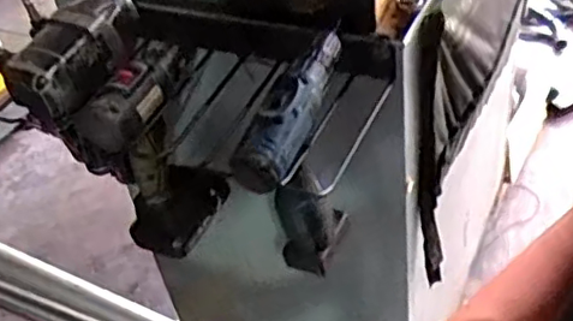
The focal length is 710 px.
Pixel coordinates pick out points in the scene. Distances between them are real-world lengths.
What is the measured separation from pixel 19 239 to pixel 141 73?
1373 mm

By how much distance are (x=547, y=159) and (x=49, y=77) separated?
1.531 m

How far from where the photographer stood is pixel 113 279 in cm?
184.6

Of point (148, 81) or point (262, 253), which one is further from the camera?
point (262, 253)

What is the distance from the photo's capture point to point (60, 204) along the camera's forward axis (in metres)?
2.090

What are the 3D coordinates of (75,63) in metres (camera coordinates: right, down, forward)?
(-0.221, -0.102, 0.763)

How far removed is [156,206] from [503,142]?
3.746ft

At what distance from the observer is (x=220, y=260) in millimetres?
1086

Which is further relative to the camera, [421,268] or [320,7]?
[421,268]

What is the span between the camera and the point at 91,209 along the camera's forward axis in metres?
2.053

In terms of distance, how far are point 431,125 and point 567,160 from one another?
1253mm

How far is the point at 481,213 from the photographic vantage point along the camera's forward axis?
1665 millimetres

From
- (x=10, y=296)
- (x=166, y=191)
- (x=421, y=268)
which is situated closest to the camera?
(x=10, y=296)

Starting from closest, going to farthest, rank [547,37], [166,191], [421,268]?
[166,191] < [421,268] < [547,37]

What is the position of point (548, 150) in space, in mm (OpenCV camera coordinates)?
(735, -27, 1942)

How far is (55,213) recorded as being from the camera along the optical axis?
206.2 centimetres

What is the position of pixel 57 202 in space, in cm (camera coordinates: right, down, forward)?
(-65.9, 12.1, 209.8)

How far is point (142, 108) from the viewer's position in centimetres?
75.0

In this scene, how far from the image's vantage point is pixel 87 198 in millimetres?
2082

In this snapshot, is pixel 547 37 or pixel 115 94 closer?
pixel 115 94

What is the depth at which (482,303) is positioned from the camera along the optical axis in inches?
15.54

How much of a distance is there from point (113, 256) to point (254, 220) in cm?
97.3

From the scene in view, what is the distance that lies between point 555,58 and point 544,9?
29.6cm
